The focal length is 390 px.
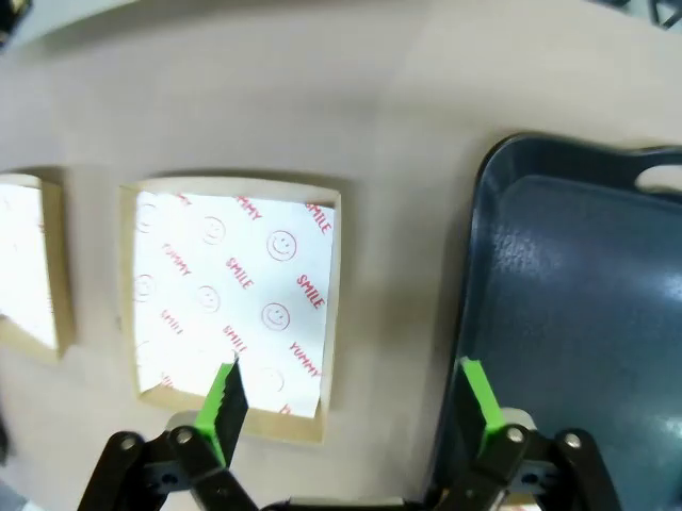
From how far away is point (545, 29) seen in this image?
6.75 inches

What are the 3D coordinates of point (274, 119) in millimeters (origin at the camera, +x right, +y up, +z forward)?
(-38, 81, 205)

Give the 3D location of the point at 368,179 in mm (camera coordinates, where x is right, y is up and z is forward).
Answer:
(14, 46, 205)

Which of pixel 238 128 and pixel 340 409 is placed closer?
pixel 238 128

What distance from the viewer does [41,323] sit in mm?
265

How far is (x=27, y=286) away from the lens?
260 millimetres

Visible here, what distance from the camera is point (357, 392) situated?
0.758 ft

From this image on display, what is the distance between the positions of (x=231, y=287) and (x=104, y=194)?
11.6 centimetres

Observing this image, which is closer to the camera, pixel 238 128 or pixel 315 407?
pixel 238 128

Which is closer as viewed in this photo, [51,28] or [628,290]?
[628,290]

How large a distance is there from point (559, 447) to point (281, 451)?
0.700 feet

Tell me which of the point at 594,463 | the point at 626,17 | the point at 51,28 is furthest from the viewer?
the point at 51,28

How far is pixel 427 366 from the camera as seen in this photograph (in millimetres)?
221

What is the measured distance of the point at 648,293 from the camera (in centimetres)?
18.6

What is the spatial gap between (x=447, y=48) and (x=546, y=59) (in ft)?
0.19

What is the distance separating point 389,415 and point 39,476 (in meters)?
0.47

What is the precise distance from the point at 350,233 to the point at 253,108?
3.61 inches

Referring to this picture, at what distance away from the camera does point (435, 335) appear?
0.22 m

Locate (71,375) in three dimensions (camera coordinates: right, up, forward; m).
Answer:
(-0.237, -0.098, 0.272)

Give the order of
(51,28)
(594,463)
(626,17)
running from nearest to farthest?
(594,463), (626,17), (51,28)

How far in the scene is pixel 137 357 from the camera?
0.779ft

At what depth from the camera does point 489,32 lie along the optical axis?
17.8cm

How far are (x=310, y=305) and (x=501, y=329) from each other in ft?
0.36
